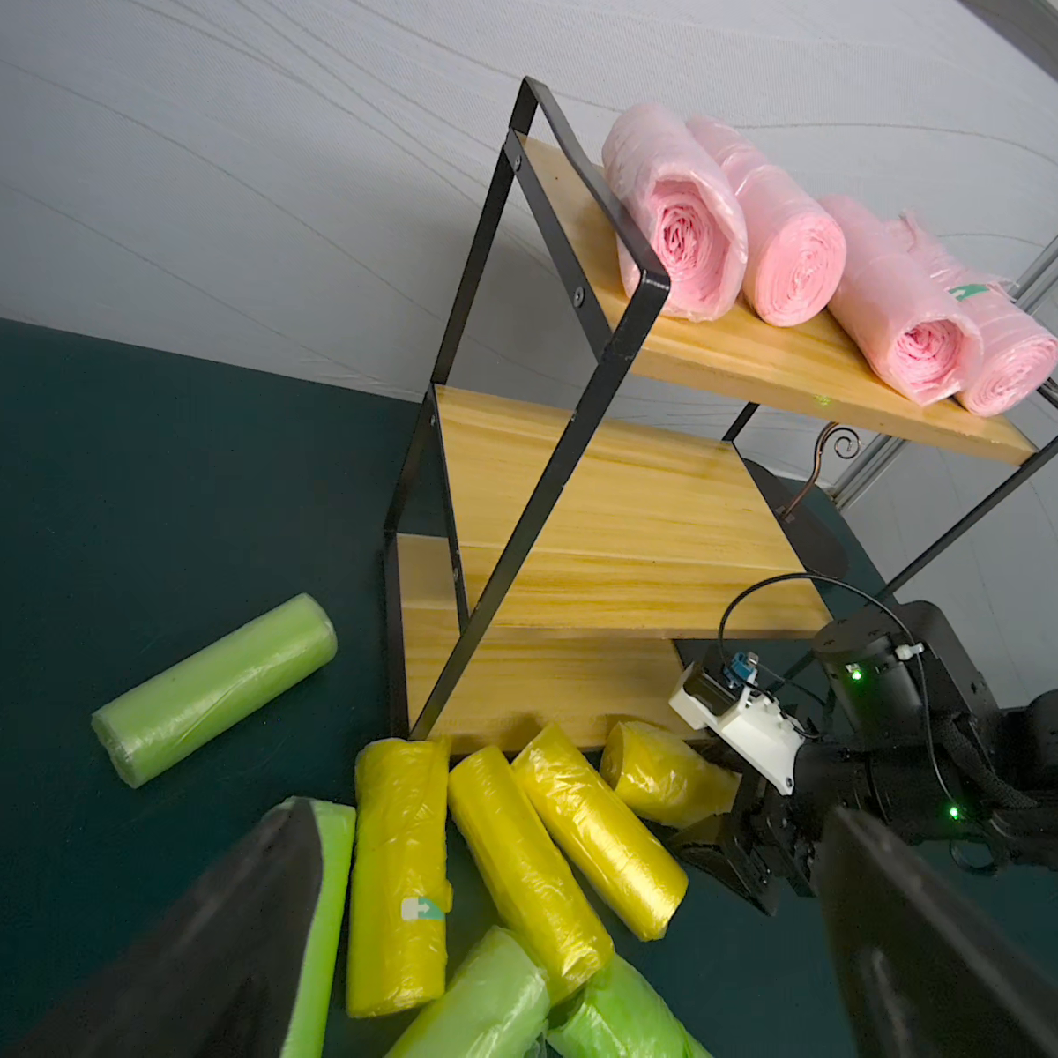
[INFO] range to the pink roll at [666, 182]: 0.218 m
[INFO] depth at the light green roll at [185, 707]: 0.356 m
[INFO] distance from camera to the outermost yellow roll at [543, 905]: 0.353 m
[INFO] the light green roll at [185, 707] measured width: 0.048 m
